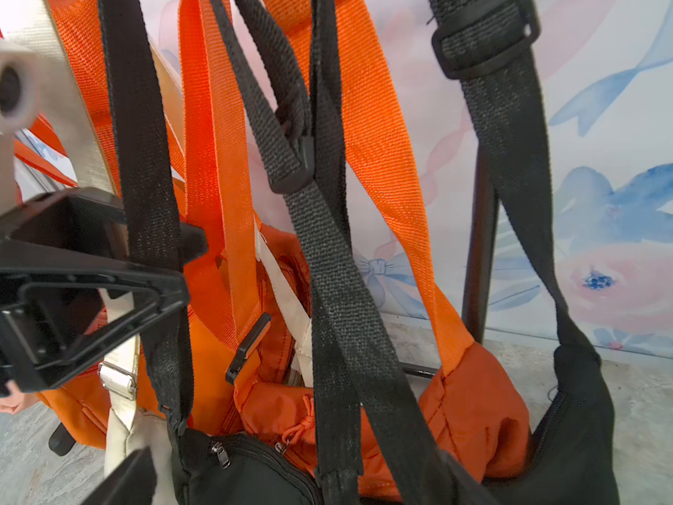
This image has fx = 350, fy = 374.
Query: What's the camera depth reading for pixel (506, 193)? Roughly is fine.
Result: 0.17 meters
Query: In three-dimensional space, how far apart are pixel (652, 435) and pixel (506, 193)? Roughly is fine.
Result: 0.38 meters
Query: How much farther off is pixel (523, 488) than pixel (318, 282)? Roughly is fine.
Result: 0.13 meters
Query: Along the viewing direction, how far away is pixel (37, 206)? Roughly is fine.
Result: 0.16 meters
